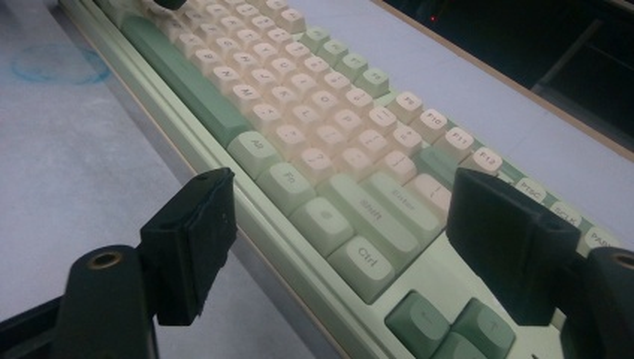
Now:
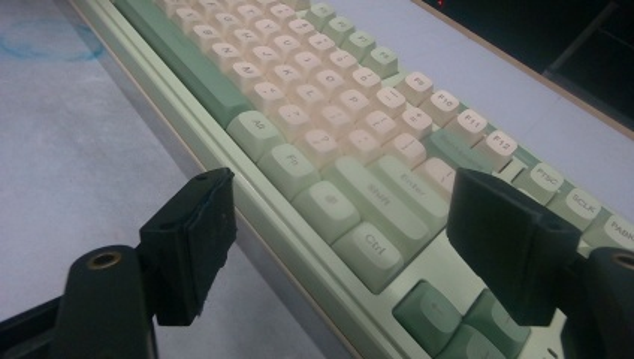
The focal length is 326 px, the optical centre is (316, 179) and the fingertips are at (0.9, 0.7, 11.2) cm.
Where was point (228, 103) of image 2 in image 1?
[228, 124]
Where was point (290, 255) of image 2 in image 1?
[288, 268]
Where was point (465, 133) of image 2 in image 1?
[453, 150]
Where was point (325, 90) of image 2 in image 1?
[320, 110]
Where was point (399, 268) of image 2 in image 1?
[391, 279]
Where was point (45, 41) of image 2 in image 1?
[55, 65]
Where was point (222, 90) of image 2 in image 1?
[222, 112]
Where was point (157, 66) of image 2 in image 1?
[160, 88]
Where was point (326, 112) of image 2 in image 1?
[321, 132]
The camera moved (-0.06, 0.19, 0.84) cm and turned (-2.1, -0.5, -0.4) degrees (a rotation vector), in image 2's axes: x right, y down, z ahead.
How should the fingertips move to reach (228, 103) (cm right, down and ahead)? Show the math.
Same point in image 1: (228, 124)
Lens distortion: small
Corrected for the turn = (228, 124) rotated by (2.1, 0.5, 0.4) degrees = (231, 111)
Disparity in y = 111 - 103 = 8 px, too small to triangulate
Depth by eye: about 14.6 cm
Right of the camera = (x - centre x) * depth / focal length = (228 - 316) * 14.6 / 326 = -3.9 cm
Down from the camera = (y - centre y) * depth / focal length = (103 - 179) * 14.6 / 326 = -3.4 cm
From the fingertips = (right, down, depth) - fingertips = (-3.9, -3.4, 14.6) - (0.9, 0.7, 11.2) = (-4.8, -4.1, 3.4) cm
Between the fingers? no
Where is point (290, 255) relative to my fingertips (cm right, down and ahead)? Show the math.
Same point in image 1: (288, 268)
Lens distortion: small
Corrected for the turn = (288, 268) rotated by (2.1, 0.5, 0.4) degrees = (291, 255)
Disparity in x = 291 - 290 = 1 px, too small to triangulate
Depth by eye: about 12.2 cm
Right of the camera = (x - centre x) * depth / focal length = (290 - 316) * 12.2 / 326 = -1.0 cm
Down from the camera = (y - centre y) * depth / focal length = (255 - 179) * 12.2 / 326 = 2.8 cm
From the fingertips = (right, down, depth) - fingertips = (-1.0, 2.8, 12.2) - (0.9, 0.7, 11.2) = (-1.9, 2.1, 1.0) cm
Between the fingers? no
